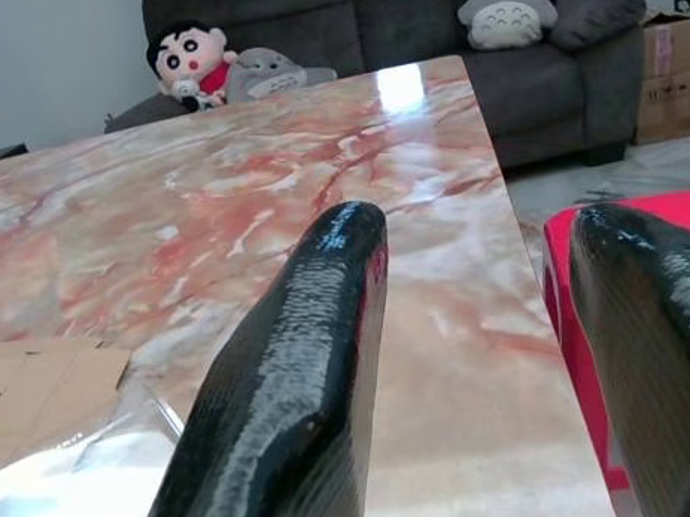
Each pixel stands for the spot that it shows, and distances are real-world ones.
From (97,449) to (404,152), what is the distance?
0.361m

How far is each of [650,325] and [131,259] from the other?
0.476m

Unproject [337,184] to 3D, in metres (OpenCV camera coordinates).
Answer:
(-0.007, -0.066, 0.529)

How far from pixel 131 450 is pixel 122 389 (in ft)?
0.180

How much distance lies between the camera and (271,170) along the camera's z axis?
60.9 centimetres

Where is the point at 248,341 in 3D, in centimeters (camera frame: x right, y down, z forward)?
(-1.0, 0.9, 6.3)

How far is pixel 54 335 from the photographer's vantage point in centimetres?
41.8

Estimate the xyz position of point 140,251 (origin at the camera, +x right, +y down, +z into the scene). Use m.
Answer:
(-0.169, -0.007, 0.511)

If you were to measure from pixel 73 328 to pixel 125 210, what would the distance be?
222 millimetres

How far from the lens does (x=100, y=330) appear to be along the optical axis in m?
0.406

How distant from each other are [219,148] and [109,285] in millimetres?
315

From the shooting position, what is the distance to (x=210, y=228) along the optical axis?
1.684ft

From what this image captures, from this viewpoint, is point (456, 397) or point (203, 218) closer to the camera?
point (456, 397)

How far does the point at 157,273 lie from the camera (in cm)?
45.9

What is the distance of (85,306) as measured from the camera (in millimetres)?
443

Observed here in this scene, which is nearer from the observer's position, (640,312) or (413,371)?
(640,312)

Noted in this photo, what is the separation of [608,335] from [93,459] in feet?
0.902

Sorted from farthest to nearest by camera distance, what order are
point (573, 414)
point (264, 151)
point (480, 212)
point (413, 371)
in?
point (264, 151) > point (480, 212) > point (413, 371) > point (573, 414)

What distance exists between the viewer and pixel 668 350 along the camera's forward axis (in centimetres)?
6.3

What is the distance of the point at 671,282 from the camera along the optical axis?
6.6 cm

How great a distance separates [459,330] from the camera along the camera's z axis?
307 millimetres

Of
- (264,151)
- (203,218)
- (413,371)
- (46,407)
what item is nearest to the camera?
(413,371)

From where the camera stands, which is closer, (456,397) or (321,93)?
(456,397)
